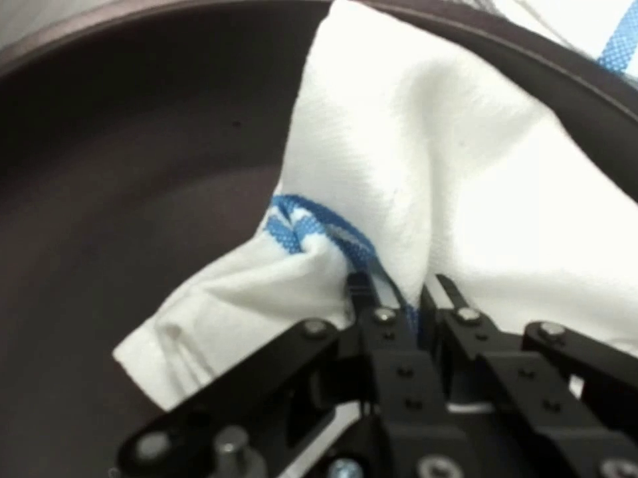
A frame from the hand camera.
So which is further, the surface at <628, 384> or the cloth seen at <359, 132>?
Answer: the cloth seen at <359, 132>
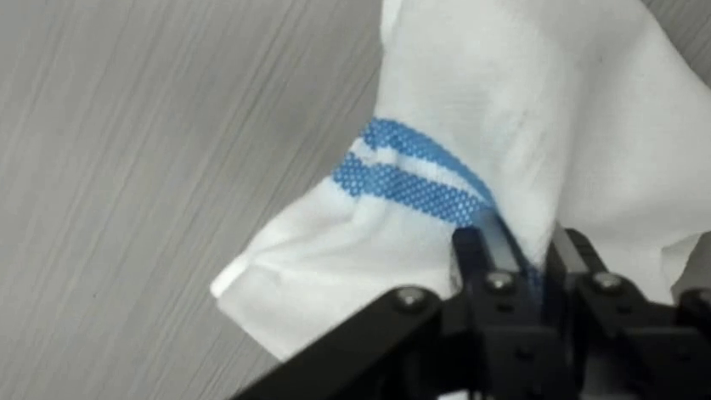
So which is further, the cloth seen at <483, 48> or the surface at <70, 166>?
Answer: the surface at <70, 166>
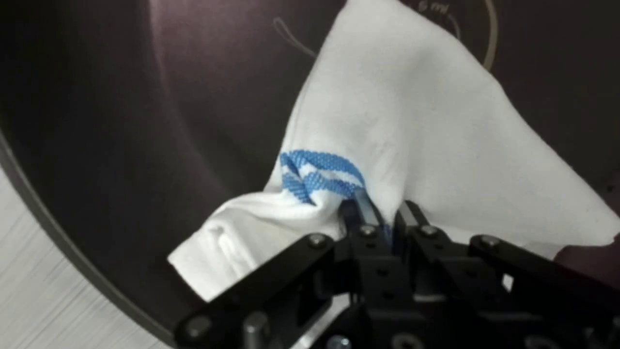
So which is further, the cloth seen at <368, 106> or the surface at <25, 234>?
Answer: the surface at <25, 234>
